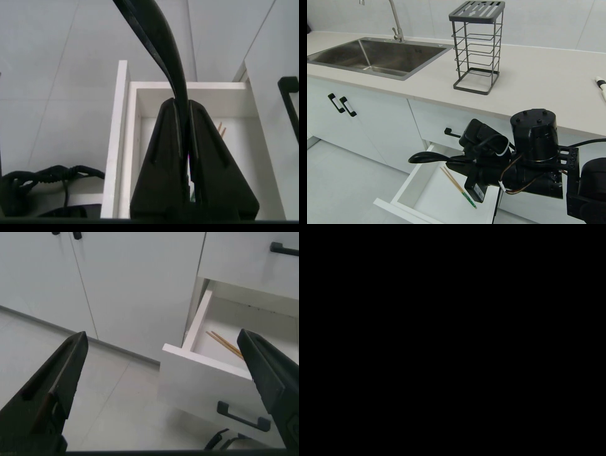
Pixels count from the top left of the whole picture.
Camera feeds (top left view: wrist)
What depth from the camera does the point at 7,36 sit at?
1327 millimetres

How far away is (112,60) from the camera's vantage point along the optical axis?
114.5cm

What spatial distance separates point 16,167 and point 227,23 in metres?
0.980

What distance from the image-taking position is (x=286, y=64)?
228 millimetres

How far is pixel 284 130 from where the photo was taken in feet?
0.772

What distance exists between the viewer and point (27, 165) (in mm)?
914

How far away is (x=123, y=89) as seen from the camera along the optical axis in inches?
15.82

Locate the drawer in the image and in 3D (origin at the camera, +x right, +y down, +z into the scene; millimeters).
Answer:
[124, 124], at (-48, 24, 397)

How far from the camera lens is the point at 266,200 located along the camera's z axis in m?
0.418

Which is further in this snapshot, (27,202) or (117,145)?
(27,202)

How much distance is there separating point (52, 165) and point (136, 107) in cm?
63.9

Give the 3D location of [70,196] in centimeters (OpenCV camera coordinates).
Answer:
(-23.4, 25.1, 62.5)

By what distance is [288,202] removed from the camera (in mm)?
228

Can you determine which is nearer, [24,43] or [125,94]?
[125,94]

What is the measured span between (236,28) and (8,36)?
4.695 feet

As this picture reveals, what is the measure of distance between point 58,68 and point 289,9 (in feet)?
3.769

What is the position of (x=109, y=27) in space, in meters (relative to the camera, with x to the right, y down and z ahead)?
(-0.242, -0.524, 1.278)

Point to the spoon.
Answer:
[154,43]

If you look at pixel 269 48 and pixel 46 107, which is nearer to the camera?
pixel 269 48
